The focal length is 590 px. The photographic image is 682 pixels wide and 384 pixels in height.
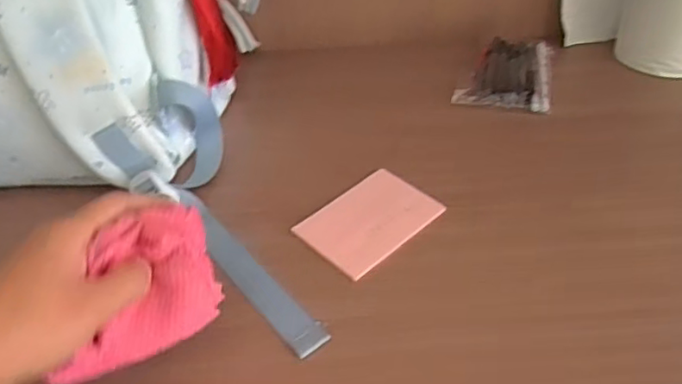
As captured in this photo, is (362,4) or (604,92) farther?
(362,4)

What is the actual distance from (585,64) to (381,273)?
0.365 metres

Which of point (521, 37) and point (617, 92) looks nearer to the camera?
point (617, 92)

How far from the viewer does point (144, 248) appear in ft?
1.157

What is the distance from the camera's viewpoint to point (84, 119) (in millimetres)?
477

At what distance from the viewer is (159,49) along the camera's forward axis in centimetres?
48.1

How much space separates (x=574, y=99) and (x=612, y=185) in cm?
13.6

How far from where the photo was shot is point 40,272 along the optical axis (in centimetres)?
30.3

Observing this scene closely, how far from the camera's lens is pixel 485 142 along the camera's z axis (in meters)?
0.532

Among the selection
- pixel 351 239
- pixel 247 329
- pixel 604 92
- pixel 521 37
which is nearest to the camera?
pixel 247 329

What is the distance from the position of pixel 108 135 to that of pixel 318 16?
12.22 inches

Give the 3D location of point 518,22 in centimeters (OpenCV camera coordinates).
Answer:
(20.5, -19.6, 66.0)

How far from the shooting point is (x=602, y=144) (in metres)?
0.519

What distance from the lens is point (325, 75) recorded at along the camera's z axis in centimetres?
66.4

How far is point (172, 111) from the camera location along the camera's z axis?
50.0 centimetres

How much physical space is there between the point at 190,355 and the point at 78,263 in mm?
117

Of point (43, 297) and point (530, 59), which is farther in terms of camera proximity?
point (530, 59)

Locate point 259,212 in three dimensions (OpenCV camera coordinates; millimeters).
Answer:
(-66, 17, 495)

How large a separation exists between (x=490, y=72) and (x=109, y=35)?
36.1cm

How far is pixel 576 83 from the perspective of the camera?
23.72 inches

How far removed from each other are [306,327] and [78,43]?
10.48 inches

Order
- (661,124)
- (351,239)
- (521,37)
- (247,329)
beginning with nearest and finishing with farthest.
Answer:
(247,329), (351,239), (661,124), (521,37)

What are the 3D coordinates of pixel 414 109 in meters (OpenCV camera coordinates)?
(0.075, -0.084, 0.590)
